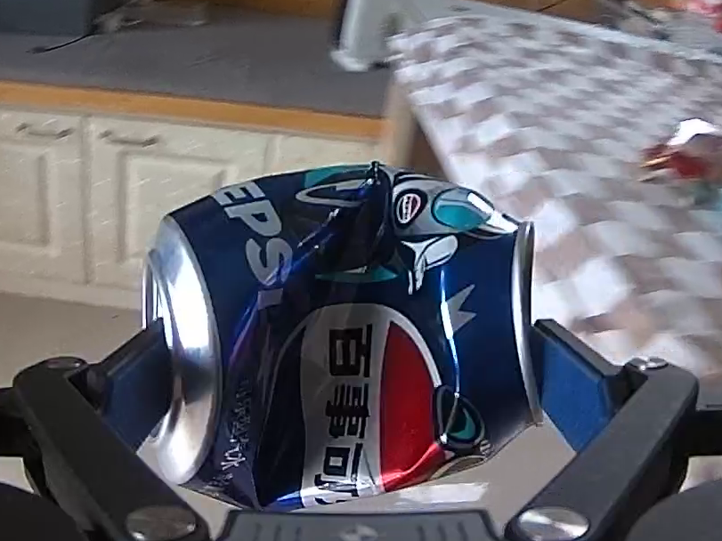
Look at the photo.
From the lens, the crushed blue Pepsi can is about 5 inches away.
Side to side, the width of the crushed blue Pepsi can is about 3 inches.
